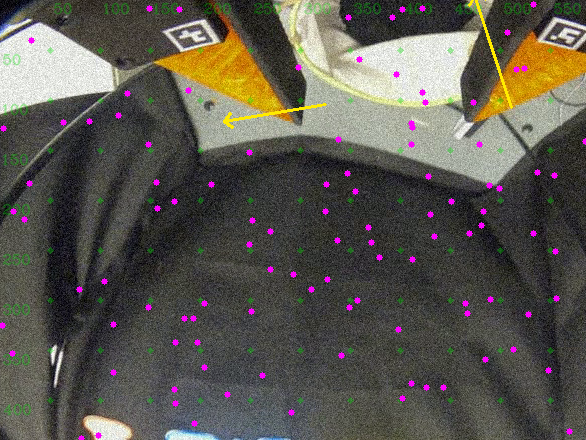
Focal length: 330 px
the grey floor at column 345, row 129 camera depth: 108.5 cm
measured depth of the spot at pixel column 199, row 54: 9.4 cm
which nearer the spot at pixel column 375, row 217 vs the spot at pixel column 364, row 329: The spot at pixel column 364, row 329
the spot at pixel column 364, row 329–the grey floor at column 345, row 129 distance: 74.6 cm
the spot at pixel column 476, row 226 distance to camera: 98.2 cm
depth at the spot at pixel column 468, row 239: 93.6 cm
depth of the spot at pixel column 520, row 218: 91.8 cm
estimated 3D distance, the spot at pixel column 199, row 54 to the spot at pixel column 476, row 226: 111.0 cm
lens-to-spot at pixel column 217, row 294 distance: 85.5 cm
